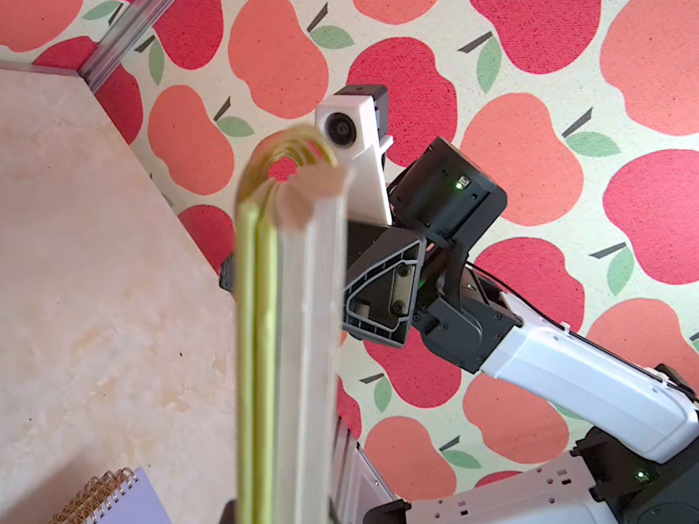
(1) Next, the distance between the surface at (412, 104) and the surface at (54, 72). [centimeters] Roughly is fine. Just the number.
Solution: 56
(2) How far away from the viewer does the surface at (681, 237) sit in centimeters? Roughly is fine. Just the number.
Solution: 74
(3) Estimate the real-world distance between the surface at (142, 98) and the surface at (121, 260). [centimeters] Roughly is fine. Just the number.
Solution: 35
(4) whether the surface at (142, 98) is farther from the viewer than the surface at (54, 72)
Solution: yes
